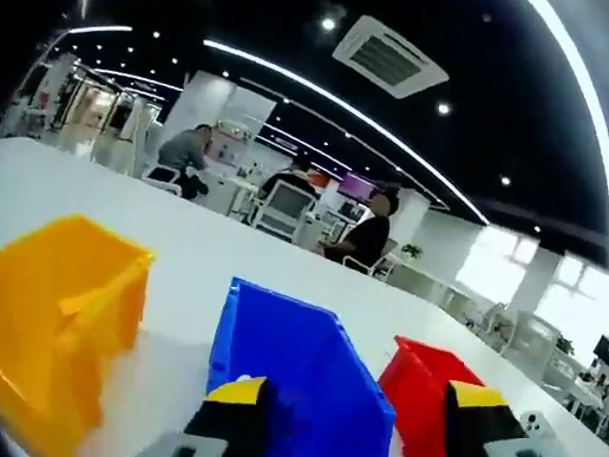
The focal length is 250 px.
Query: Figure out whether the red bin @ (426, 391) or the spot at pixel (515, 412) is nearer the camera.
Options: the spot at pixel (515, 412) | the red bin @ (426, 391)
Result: the red bin @ (426, 391)
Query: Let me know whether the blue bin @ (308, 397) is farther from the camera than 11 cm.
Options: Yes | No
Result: Yes
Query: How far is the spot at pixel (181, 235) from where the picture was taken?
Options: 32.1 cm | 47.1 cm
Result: 47.1 cm
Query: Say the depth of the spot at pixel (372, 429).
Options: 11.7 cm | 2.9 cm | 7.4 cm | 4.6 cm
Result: 11.7 cm
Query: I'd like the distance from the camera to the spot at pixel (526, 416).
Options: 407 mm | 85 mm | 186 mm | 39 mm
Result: 186 mm
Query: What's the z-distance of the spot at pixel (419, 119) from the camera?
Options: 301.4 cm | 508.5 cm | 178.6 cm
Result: 301.4 cm
